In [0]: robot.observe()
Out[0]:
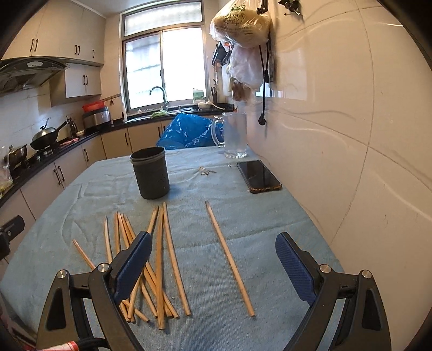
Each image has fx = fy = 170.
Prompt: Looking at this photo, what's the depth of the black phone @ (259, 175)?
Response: 41.6 centimetres from the camera.

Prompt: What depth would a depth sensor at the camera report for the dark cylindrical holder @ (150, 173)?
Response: The depth is 32.9 centimetres.

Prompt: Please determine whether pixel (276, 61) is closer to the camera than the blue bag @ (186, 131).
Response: Yes.

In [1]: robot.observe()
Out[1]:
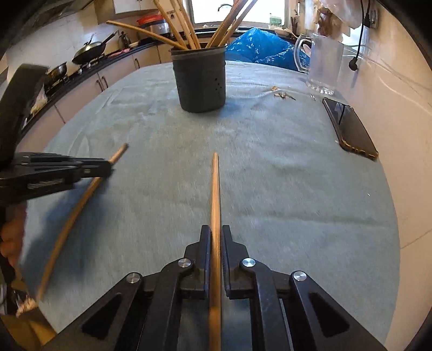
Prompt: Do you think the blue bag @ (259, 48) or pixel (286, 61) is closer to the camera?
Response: It looks like pixel (286, 61) is nearer.

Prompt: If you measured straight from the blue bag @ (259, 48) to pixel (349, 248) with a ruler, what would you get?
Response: Estimated: 80.3 centimetres.

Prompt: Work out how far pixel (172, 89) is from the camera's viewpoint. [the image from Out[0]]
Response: That's 185.1 centimetres.

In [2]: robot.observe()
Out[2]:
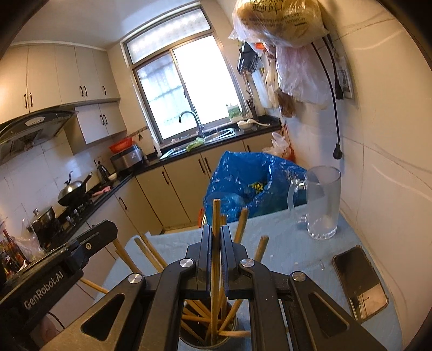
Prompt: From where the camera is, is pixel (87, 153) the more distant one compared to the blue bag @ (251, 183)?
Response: Yes.

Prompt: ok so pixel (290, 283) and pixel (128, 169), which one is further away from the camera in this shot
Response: Pixel (128, 169) is deeper.

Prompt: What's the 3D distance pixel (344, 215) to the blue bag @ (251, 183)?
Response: It's about 44.1 centimetres.

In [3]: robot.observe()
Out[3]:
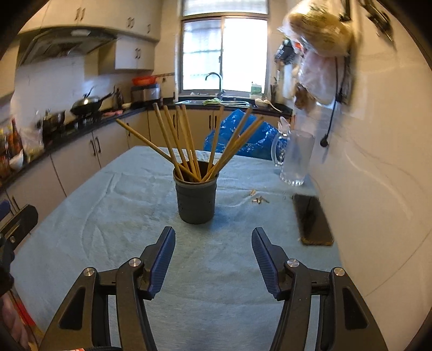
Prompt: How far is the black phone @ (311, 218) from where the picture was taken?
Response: Somewhere near 32.2 centimetres.

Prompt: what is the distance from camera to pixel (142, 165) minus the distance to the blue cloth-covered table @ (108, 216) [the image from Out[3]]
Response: 20.3 centimetres, approximately.

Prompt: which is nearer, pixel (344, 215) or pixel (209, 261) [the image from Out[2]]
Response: Pixel (209, 261) is closer.

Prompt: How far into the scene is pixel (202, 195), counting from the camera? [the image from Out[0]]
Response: About 36.8 centimetres from the camera.

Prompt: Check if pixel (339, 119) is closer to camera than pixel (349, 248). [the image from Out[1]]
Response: No.

